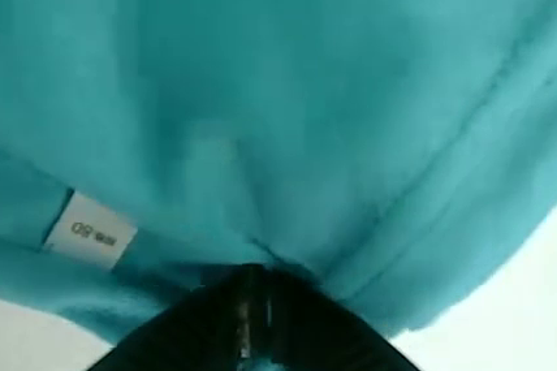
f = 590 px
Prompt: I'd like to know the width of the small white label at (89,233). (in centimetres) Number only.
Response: 1.5

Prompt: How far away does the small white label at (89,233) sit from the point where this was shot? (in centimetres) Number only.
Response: 12.4

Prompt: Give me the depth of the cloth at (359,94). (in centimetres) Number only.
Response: 11.6

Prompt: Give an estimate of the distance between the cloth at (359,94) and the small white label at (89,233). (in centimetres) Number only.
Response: 6.3

